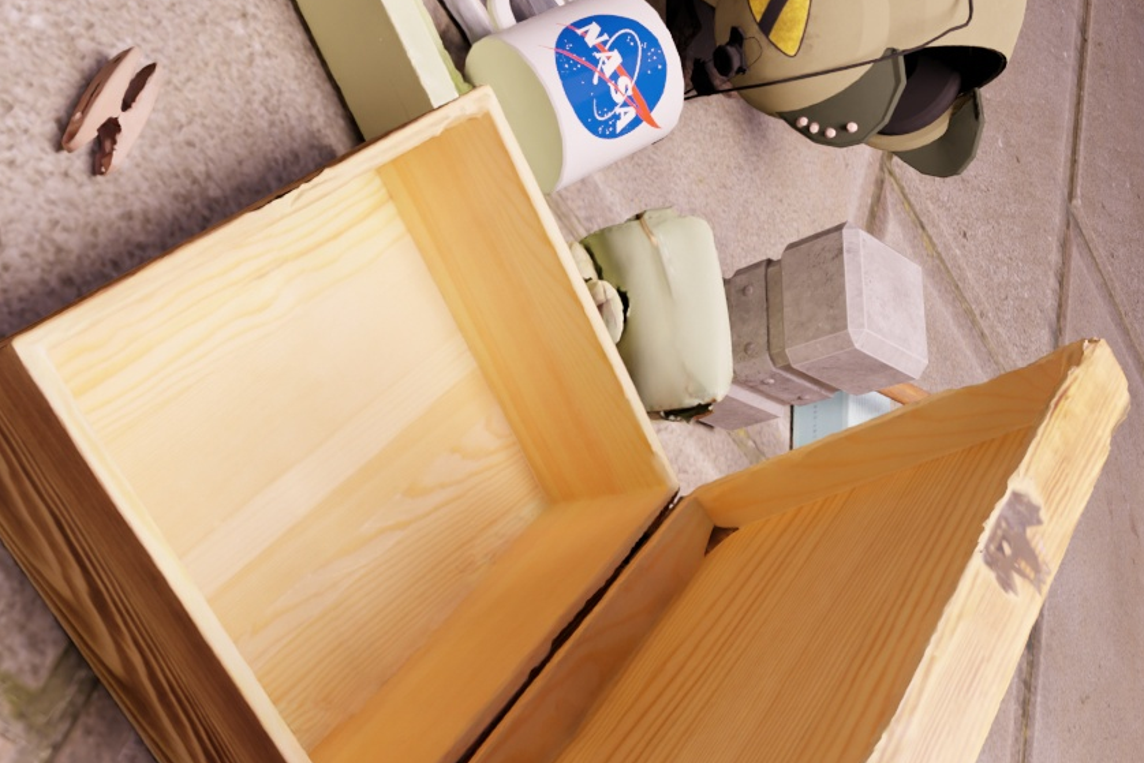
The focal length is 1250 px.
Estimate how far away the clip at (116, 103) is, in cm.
52.9
